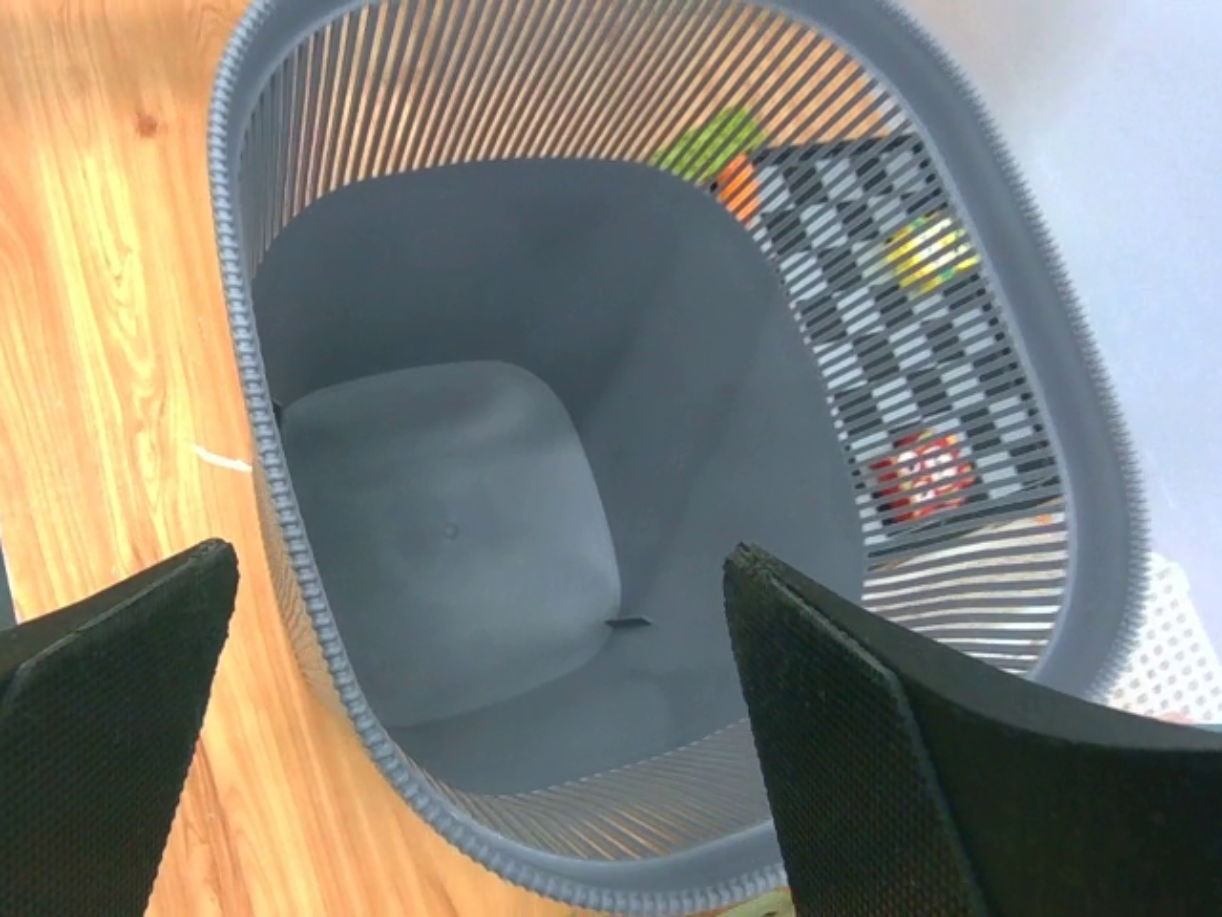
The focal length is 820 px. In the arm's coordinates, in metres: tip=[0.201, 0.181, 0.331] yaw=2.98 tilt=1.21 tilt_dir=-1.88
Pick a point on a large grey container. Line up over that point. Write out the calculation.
Large grey container: at (604, 362)
Where the gripper would land: (282, 668)
Gap right in the image ≈ 0.154 m
Gap up in the image ≈ 0.167 m
Image right, in the arm's axes = (cos(yaw), sin(yaw)) = (cos(2.98), sin(2.98)) = (-0.987, 0.161)
Image up, in the arm's axes = (-sin(yaw), cos(yaw)) = (-0.161, -0.987)
Move = gap right × image right + gap up × image up = 0.154 × (-0.987, 0.161) + 0.167 × (-0.161, -0.987) = (-0.179, -0.140) m
Goal = tip + move = (0.201, 0.181) + (-0.179, -0.140) = (0.022, 0.041) m
Length of the move = √((-0.179)² + (-0.140)²) = 0.227 m
Lined up already (within 0.02 m)? 0.227 ≥ 0.02, so no
